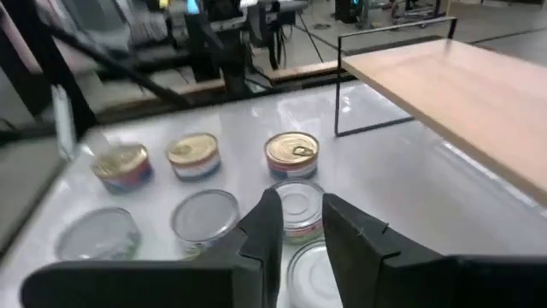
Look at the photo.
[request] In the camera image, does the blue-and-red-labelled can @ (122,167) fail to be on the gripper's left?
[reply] no
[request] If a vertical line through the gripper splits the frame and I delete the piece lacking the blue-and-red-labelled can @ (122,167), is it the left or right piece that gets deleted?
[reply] right
